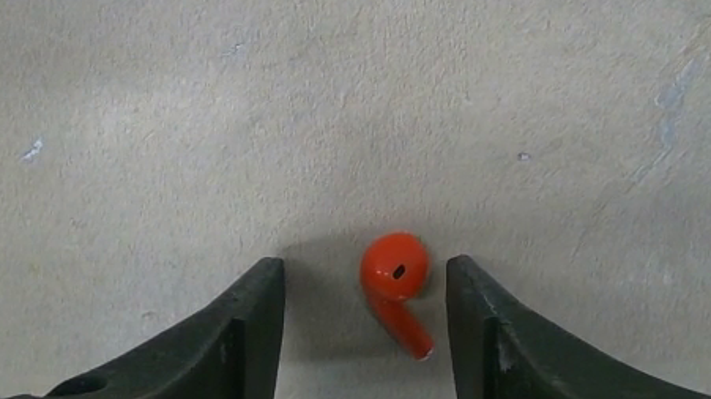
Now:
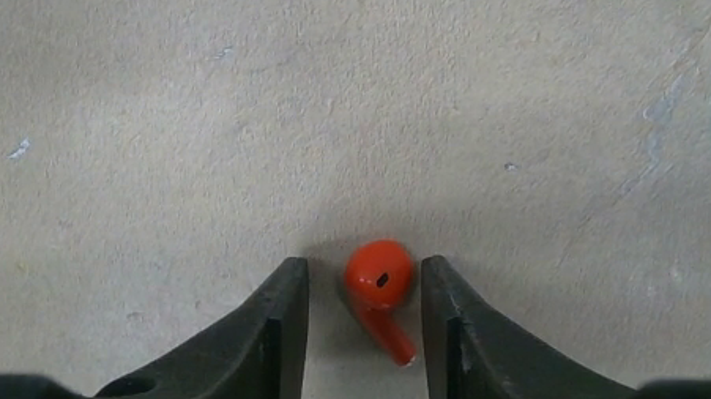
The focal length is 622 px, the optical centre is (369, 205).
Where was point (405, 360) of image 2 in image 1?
[423, 353]
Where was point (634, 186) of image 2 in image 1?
[647, 173]
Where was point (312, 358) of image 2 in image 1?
[328, 355]
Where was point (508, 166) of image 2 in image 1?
[521, 156]
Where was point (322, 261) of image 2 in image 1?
[336, 255]
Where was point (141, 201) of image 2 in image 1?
[154, 199]
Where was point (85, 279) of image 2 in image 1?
[100, 280]
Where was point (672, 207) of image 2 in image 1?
[686, 193]
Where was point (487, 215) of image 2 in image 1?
[502, 205]
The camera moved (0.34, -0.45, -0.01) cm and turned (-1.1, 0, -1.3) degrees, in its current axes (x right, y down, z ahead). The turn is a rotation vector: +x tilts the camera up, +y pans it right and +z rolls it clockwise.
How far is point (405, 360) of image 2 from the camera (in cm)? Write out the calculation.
In image 1: (423, 353)
Lens distortion: small
With the camera's turn undone = (423, 353) rotated by (1.1, 0, 1.3) degrees = (420, 342)
Shift in y = 342 - 360 = -18 px
Pixels from centre = 342 - 205 = 137 px
Depth = (focal length * move down - pixels from centre * move ahead) / shift = (622 * (-0.45) - 137 * (-0.01)) / (-18) = (-279.9 - (-1.37)) / (-18) = -278.53 / (-18) = 15.5 cm
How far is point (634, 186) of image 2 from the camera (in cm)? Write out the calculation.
In image 1: (647, 173)
Lens distortion: small
With the camera's turn undone = (647, 173) rotated by (1.1, 0, 1.3) degrees = (648, 167)
Shift in y = 167 - 186 = -19 px
Pixels from centre = 167 - 205 = -38 px
Depth = (focal length * move down - pixels from centre * move ahead) / shift = (622 * (-0.45) - (-38) * (-0.01)) / (-19) = (-279.9 - 0.38) / (-19) = -280.28 / (-19) = 14.8 cm
